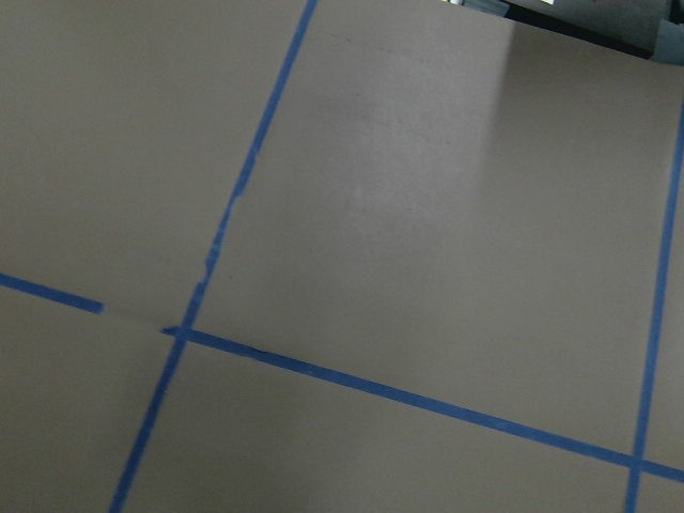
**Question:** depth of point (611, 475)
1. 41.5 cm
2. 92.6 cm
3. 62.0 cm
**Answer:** 1.

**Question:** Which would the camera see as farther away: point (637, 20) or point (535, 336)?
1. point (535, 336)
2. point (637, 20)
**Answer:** 2.

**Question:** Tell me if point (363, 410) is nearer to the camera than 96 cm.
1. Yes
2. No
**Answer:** 1.

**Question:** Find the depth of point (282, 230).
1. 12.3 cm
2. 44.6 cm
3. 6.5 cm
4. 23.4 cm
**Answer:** 2.

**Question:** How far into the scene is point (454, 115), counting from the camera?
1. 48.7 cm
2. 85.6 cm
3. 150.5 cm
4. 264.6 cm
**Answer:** 1.

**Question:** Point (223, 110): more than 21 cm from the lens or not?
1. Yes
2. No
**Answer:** 1.

